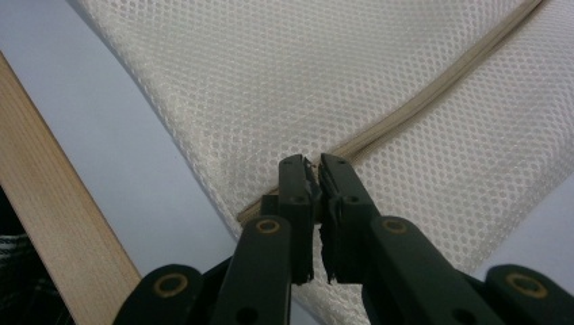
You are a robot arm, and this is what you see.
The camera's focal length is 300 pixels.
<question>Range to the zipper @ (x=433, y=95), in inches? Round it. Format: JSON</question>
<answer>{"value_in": 5}</answer>
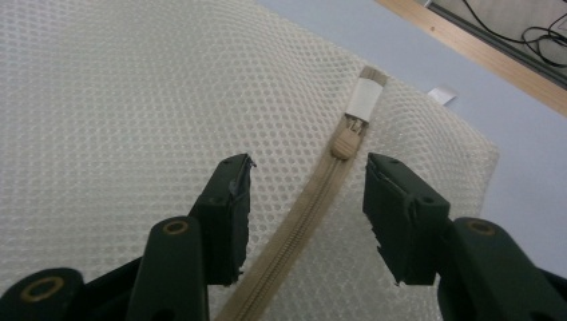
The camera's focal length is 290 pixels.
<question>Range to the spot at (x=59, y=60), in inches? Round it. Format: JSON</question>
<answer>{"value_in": 5}</answer>
